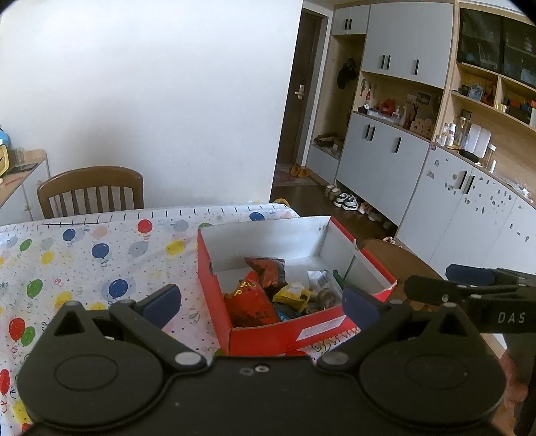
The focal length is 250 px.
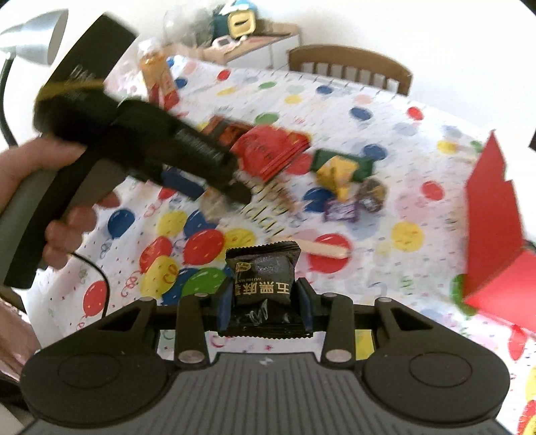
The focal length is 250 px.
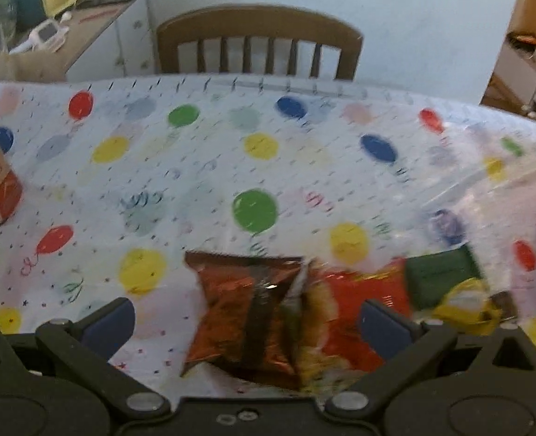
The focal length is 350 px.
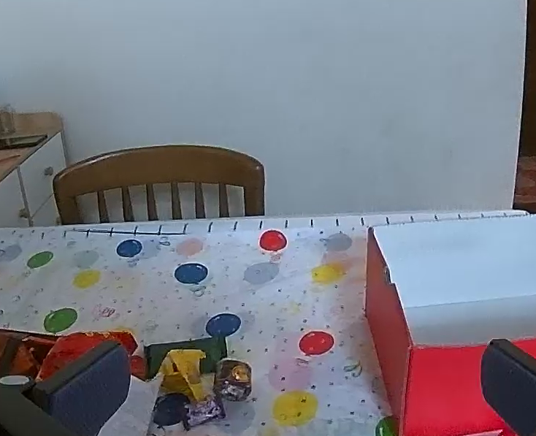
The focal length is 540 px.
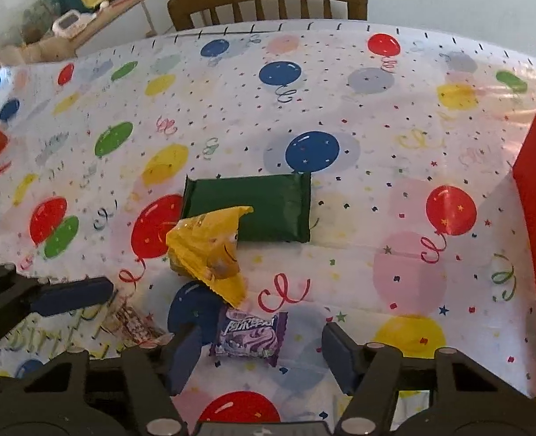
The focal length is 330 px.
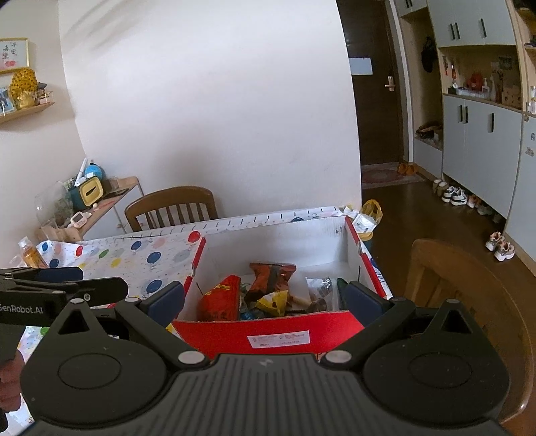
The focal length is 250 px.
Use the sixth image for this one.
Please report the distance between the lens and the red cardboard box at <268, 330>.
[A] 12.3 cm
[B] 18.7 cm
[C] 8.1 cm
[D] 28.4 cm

[D] 28.4 cm

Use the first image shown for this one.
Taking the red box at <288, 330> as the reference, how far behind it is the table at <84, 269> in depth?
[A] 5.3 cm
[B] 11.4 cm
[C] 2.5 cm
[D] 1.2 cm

[B] 11.4 cm

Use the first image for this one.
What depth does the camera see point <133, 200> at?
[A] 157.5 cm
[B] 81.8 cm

[B] 81.8 cm

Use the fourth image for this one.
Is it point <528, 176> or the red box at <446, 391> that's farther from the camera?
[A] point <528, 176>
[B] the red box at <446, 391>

[A] point <528, 176>

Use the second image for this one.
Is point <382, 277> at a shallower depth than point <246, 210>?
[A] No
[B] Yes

[B] Yes

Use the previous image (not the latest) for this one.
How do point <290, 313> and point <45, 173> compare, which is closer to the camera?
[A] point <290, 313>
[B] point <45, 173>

[A] point <290, 313>

